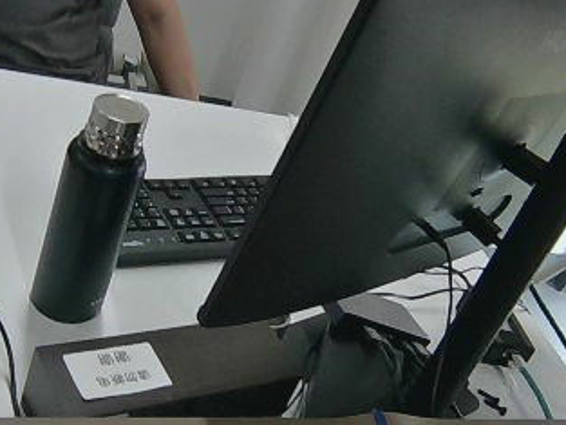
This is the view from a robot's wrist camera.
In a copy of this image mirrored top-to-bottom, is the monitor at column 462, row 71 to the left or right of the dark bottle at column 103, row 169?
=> right
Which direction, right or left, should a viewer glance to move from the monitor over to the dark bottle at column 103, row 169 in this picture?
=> left
